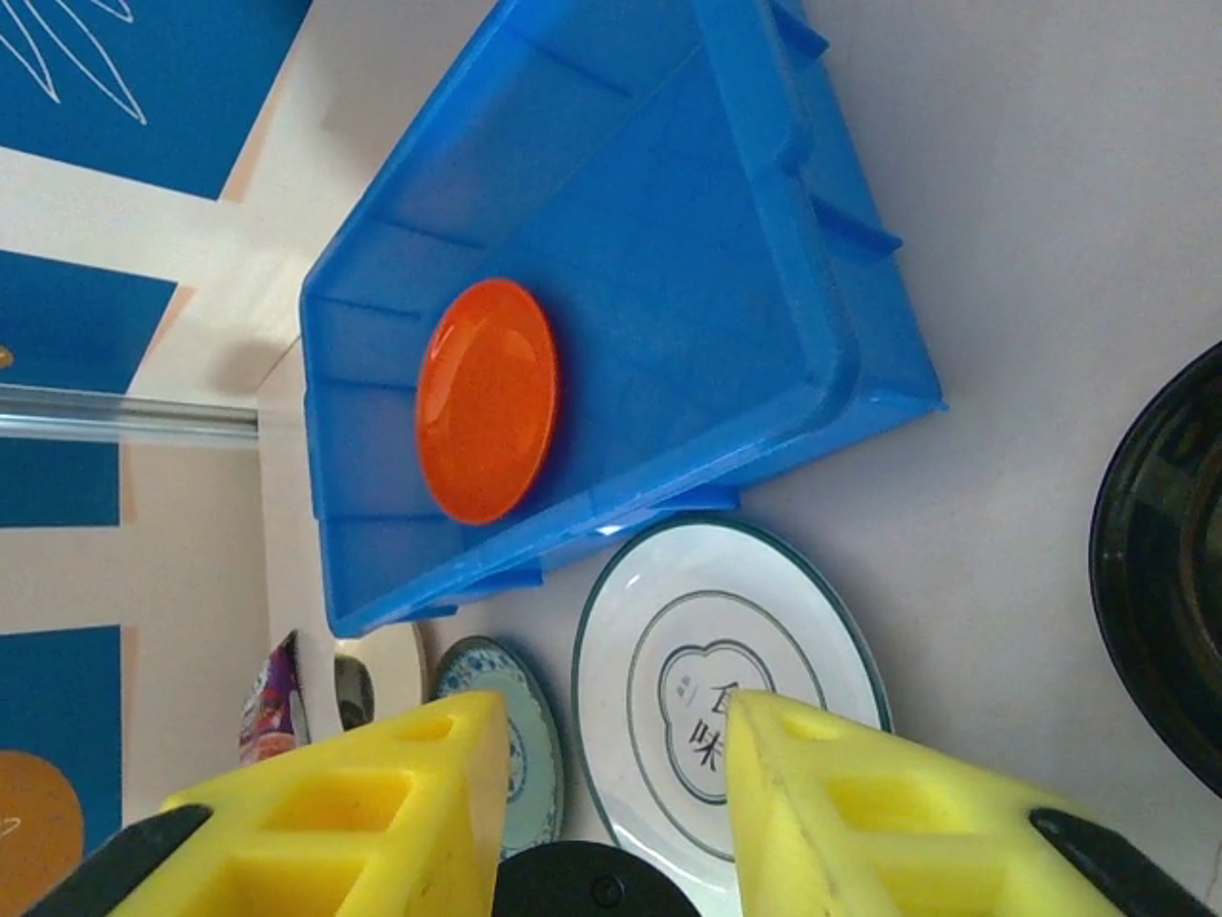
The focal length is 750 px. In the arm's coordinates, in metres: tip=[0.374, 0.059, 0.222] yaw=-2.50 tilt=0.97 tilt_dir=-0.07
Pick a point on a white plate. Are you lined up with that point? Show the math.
White plate: at (650, 660)
Where the gripper would land if it went straight down: (1093, 618)
Error right in the image ≈ -0.199 m
Error up in the image ≈ -0.037 m
Image right, in the arm's axes = (cos(yaw), sin(yaw)) = (cos(-2.50), sin(-2.50)) = (-0.801, -0.598)
Image up, in the arm's axes = (-sin(yaw), cos(yaw)) = (0.598, -0.801)
Move = error right × image right + error up × image up = -0.199 × (-0.801, -0.598) + (-0.037) × (0.598, -0.801) = (0.137, 0.149) m
New position = tip + move = (0.374, 0.059) + (0.137, 0.149) = (0.511, 0.208) m
Length of the move = √(0.137² + 0.149²) = 0.202 m
Lined up (within 0.02 m)? 0.202 ≥ 0.02, so no
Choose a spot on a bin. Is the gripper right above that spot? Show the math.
Bin: at (631, 232)
Where the gripper would land if it went straight down: (1093, 618)
Error right in the image ≈ -0.207 m
Error up in the image ≈ 0.184 m
Image right, in the arm's axes = (cos(yaw), sin(yaw)) = (cos(-2.50), sin(-2.50)) = (-0.801, -0.598)
Image up, in the arm's axes = (-sin(yaw), cos(yaw)) = (0.598, -0.801)
Move = error right × image right + error up × image up = -0.207 × (-0.801, -0.598) + 0.184 × (0.598, -0.801) = (0.276, -0.024) m
New position = tip + move = (0.374, 0.059) + (0.276, -0.024) = (0.650, 0.035) m
Length of the move = √(0.276² + (-0.024)²) = 0.277 m
Lined up (within 0.02 m)? 0.277 ≥ 0.02, so no
